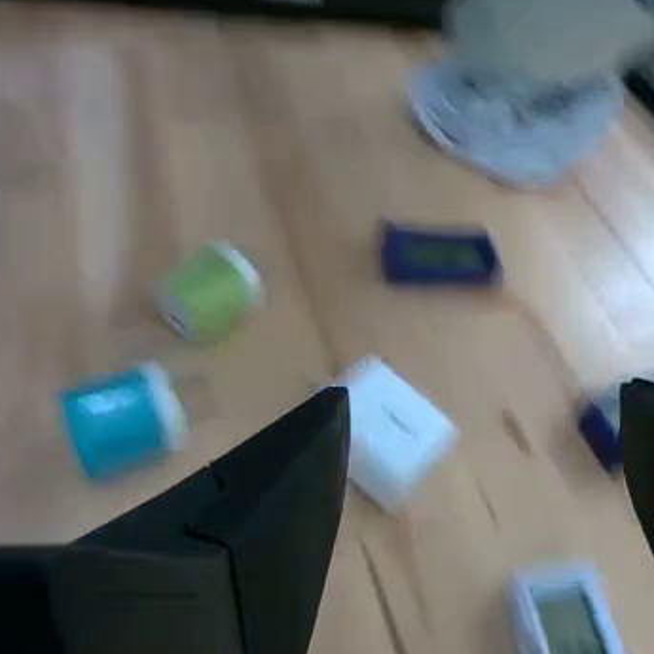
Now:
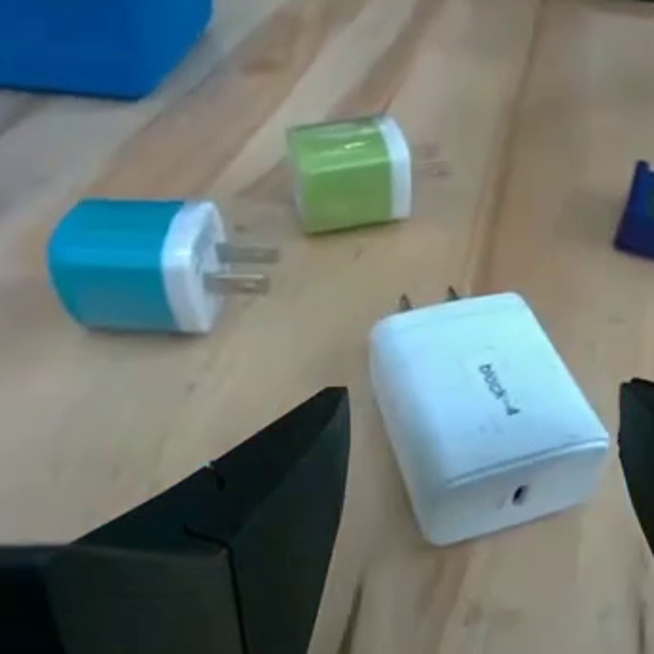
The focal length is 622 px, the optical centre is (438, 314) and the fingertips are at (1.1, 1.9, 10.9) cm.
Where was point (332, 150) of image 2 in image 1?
[209, 286]
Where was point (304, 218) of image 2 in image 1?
[196, 337]
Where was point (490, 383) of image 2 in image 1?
[398, 424]
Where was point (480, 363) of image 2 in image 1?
[388, 415]
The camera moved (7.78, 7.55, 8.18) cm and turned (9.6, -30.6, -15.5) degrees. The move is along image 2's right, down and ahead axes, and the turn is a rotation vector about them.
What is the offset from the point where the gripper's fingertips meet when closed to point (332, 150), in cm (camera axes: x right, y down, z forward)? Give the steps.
Match in image 1: (209, 286)
Lens distortion: small
With the camera's turn undone = (209, 286) rotated by (-9.6, 30.6, 15.5) degrees = (550, 378)
Parallax in y = 378 - 150 = 228 px
Pixels from centre = 378 - 314 = 64 px
Depth = (focal length * move down - pixels from centre * move ahead) / parallax = (622 * 7.55 - 64 * 8.18) / 228 = (4696.1 - 523.52) / 228 = 4172.58 / 228 = 18.3 cm
Right of the camera = (x - centre x) * depth / focal length = (332 - 438) * 18.3 / 622 = -3.1 cm
Down from the camera = (y - centre y) * depth / focal length = (150 - 314) * 18.3 / 622 = -4.8 cm
Offset = (right, down, depth) - fingertips = (-3.1, -4.8, 18.3) - (1.1, 1.9, 10.9) = (-4.2, -6.7, 7.4) cm
Would closing now pinch that exact spot? no
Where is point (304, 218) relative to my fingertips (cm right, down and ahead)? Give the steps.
Match in image 1: (196, 337)
Lens distortion: small
With the camera's turn undone = (196, 337) rotated by (-9.6, 30.6, 15.5) degrees = (525, 421)
Parallax in x = 525 - 304 = 221 px
Pixels from centre = 525 - 438 = 87 px
Depth = (focal length * move right - pixels from centre * move ahead) / parallax = (622 * 7.78 - 87 * 8.18) / 221 = (4839.16 - 711.66) / 221 = 4127.5 / 221 = 18.7 cm
Right of the camera = (x - centre x) * depth / focal length = (304 - 438) * 18.7 / 622 = -4.0 cm
Down from the camera = (y - centre y) * depth / focal length = (218 - 314) * 18.7 / 622 = -2.9 cm
Offset = (right, down, depth) - fingertips = (-4.0, -2.9, 18.7) - (1.1, 1.9, 10.9) = (-5.1, -4.8, 7.8) cm
Would closing now pinch that exact spot? no
